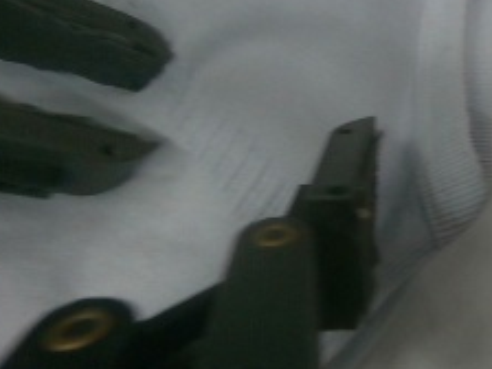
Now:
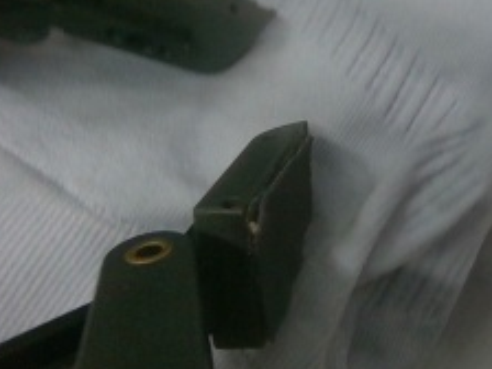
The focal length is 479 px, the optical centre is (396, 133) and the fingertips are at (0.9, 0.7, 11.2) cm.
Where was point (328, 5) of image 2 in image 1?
[226, 136]
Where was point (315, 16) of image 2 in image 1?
[212, 144]
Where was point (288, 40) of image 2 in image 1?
[182, 164]
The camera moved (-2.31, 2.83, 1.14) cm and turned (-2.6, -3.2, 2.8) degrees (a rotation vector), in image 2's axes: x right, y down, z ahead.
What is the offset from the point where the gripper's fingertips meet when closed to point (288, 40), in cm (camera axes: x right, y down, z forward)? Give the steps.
In image 1: (182, 164)
Lens distortion: small
Without the rotation = (182, 164) rotated by (2.6, 3.2, -2.8) degrees = (215, 151)
Parallax in y = 151 - 40 = 111 px
Pixels from centre = 151 - 133 = 18 px
Depth = (focal length × move down - pixels from centre × move ahead) / parallax = (479 × 2.83 - 18 × 1.14) / 111 = (1355.57 - 20.52) / 111 = 1335.05 / 111 = 12.0 cm
Right of the camera = (x - centre x) × depth / focal length = (288 - 396) × 12.0 / 479 = -2.7 cm
Down from the camera = (y - centre y) × depth / focal length = (40 - 133) × 12.0 / 479 = -2.3 cm
From the fingertips = (right, down, depth) - fingertips = (-2.7, -2.3, 12.0) - (0.9, 0.7, 11.2) = (-3.6, -3.0, 0.8) cm
Is that point where the fingertips would close? no
